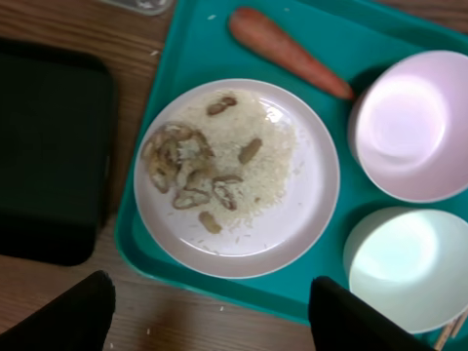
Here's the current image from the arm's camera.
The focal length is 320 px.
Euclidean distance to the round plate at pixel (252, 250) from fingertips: 23 cm
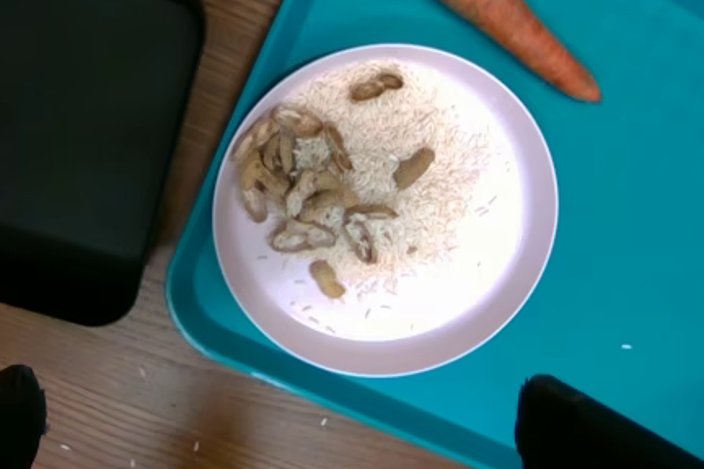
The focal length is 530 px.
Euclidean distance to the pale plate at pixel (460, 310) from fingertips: 24 cm
